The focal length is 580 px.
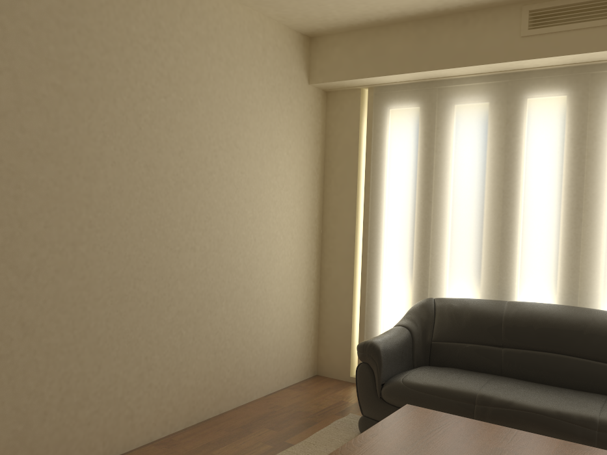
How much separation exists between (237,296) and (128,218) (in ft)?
3.90

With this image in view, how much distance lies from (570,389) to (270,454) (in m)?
1.95

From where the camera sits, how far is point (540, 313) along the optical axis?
3.91m

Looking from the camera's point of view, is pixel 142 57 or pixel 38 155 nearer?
pixel 38 155

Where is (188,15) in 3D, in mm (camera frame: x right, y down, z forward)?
(-749, -1390, 3777)

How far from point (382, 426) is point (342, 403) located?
1.81 m

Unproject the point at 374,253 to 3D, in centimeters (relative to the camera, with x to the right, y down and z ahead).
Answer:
(61, 22, 497)

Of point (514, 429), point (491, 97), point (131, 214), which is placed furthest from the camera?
point (491, 97)

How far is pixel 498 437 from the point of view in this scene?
271 centimetres

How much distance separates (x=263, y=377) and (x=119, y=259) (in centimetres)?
178

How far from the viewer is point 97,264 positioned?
326 cm

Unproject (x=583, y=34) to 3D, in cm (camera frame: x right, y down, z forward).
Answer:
(183, -127, 382)

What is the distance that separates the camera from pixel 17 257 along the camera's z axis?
2.86 m

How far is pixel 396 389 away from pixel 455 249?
1358 millimetres

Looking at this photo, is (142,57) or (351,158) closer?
(142,57)

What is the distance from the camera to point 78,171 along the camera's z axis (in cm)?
314

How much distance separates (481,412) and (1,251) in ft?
9.13

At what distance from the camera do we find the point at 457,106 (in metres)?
4.57

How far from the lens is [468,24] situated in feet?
13.9

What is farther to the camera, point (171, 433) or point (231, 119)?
point (231, 119)

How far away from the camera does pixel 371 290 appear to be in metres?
4.99

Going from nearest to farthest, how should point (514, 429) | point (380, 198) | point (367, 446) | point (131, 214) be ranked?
point (367, 446), point (514, 429), point (131, 214), point (380, 198)

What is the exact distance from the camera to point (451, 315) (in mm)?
4215
